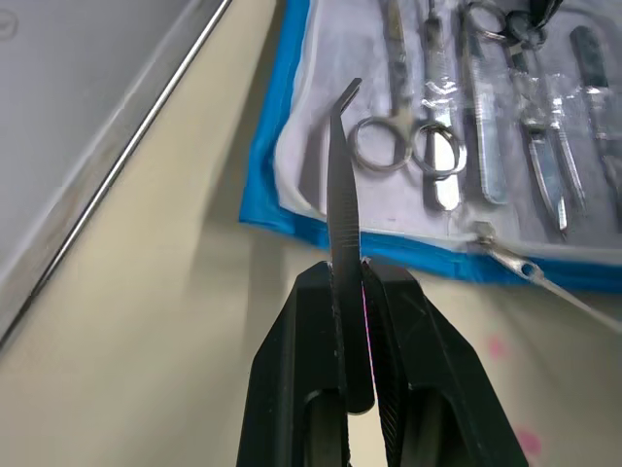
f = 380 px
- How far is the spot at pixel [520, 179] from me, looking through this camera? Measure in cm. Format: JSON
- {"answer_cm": 15.2}
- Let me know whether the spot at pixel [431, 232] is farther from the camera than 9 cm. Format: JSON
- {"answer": true}
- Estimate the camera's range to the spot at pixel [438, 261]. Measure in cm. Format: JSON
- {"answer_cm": 13.7}
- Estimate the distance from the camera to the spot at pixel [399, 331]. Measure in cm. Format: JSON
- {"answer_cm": 6.8}
